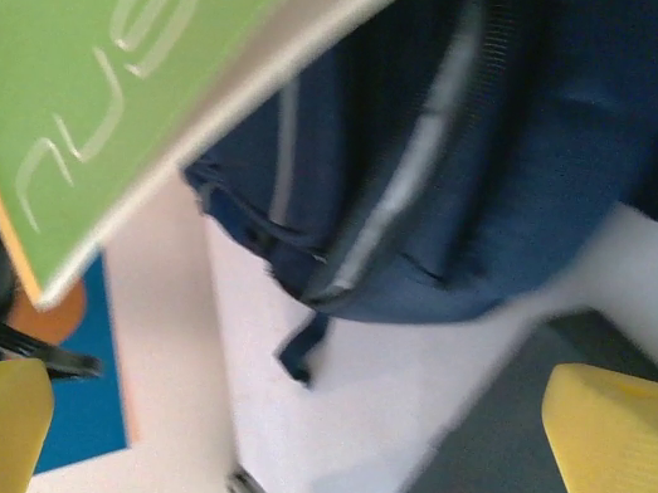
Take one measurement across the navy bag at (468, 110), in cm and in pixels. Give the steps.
Real span ≈ 10.7 cm
Edges: (391, 5), (573, 254)
Span in pixels = √((573 − 391)² + (254 − 5)²) = 308 px
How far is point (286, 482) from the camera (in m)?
0.488
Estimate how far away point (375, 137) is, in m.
0.201
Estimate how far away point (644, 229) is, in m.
0.157
